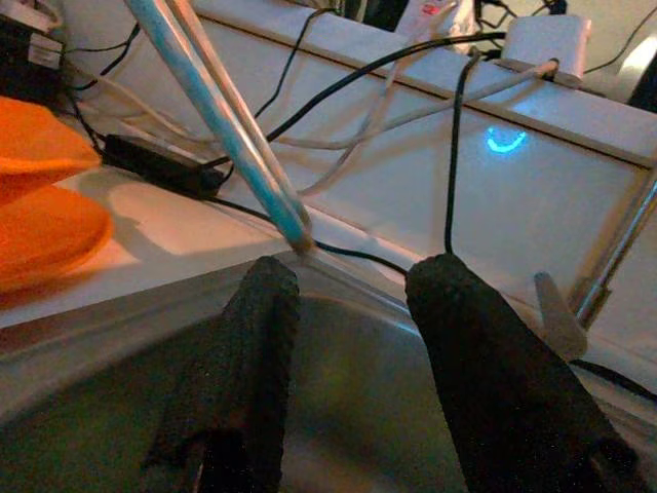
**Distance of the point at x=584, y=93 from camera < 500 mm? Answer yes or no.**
Yes

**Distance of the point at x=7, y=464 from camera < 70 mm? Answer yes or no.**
No

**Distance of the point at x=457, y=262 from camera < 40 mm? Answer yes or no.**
No

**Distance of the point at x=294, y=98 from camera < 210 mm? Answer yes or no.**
No

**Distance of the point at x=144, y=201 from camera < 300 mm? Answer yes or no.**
No

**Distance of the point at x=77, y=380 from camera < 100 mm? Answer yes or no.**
No

